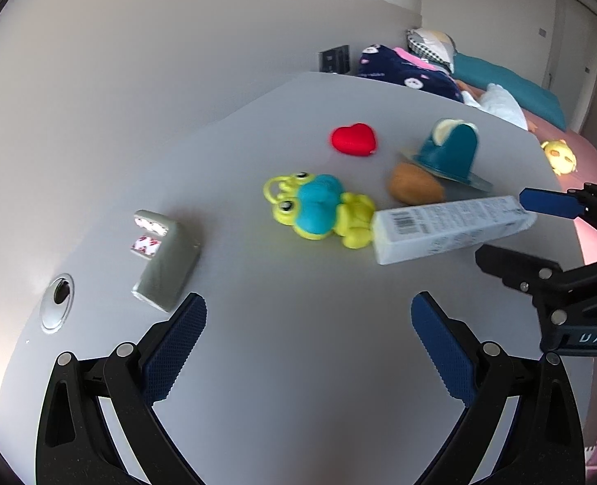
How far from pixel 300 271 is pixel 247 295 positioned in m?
0.037

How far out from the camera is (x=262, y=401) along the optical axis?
11.4 cm

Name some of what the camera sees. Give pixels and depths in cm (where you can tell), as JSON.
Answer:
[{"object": "round cable grommet", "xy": [57, 298]}, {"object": "green-and-blue frog toy", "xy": [317, 211], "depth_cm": 16.0}, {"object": "small grey block", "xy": [166, 265], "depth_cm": 14.0}]

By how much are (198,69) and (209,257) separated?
244mm

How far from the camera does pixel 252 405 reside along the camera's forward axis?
0.113 metres

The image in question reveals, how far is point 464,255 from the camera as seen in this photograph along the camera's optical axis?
15.8 centimetres

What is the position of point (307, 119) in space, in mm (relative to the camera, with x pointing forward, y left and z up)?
(293, -10, 155)

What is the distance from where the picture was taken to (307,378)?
121 mm

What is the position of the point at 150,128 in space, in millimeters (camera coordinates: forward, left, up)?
(228, 170, 126)

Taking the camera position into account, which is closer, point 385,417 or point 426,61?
point 385,417

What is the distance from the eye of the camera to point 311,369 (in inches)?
4.87

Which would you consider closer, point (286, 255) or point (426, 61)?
point (286, 255)

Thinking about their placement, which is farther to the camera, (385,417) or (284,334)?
(284,334)

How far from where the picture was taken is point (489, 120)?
302mm

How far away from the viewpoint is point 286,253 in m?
0.171

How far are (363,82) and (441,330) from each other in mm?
460

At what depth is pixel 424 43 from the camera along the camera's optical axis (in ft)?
3.756

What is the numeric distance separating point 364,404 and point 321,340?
0.145 ft
